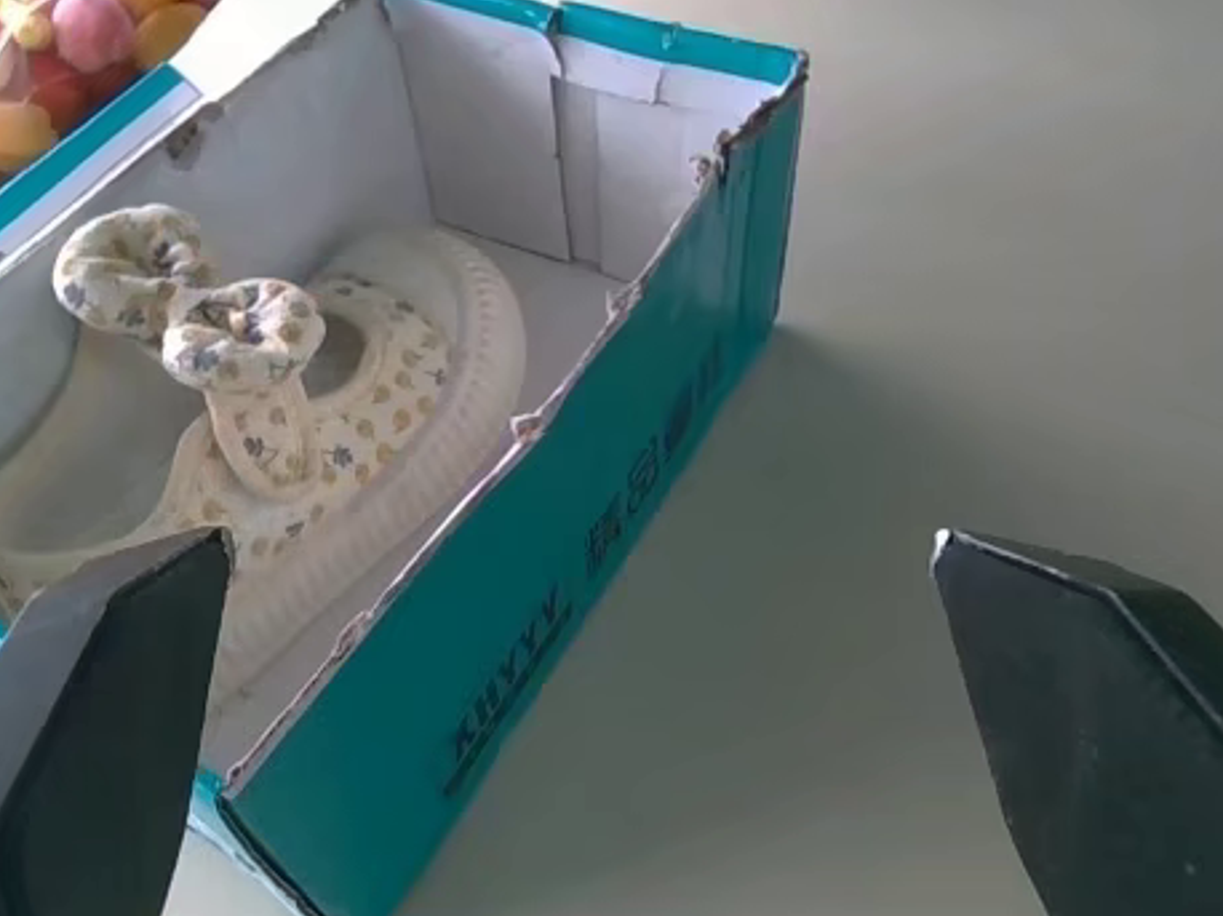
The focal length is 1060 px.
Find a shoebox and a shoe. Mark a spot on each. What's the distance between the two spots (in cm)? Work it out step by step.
Shoebox: at (610, 150), depth: about 29.5 cm
Shoe: at (359, 391), depth: about 26.6 cm
Offset across the image: about 9.8 cm
Depth offset = 29.5 - 26.6 = 2.9 cm
Distance = sqrt(offset across the image^2 + depth offset^2) = sqrt(9.8^2 + 2.9^2) = 10.2 cm
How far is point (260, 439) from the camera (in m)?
0.243
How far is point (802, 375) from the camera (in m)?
0.301
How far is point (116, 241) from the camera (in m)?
0.241
